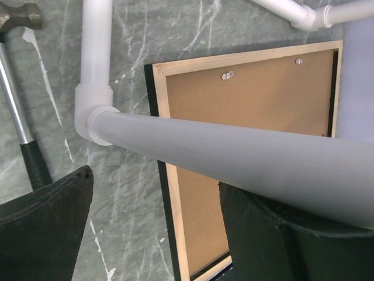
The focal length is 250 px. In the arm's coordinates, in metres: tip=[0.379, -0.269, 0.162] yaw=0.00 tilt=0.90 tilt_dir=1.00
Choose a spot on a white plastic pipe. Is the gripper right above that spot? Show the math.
White plastic pipe: pixel (245, 152)
Spot straight below the gripper: (81, 138)
Error right in the image: about 0.006 m
Error up in the image: about 0.021 m, ignoring height (the point only appears below the landing spot because of the viewpoint)
Image right, in the arm's axes = (cos(yaw), sin(yaw)) = (cos(0.00), sin(0.00)) = (1.000, 0.000)
Image up, in the arm's axes = (-sin(yaw), cos(yaw)) = (0.000, 1.000)
Move = error right * image right + error up * image up = 0.006 * (1.000, 0.000) + 0.021 * (0.000, 1.000) = (0.006, 0.021) m
New position = tip + move = (0.379, -0.269) + (0.006, 0.021) = (0.385, -0.248) m
Length of the move = sqrt(0.006^2 + 0.021^2) = 0.022 m
Lined up (within 0.02 m)? 0.022 >= 0.02, so no
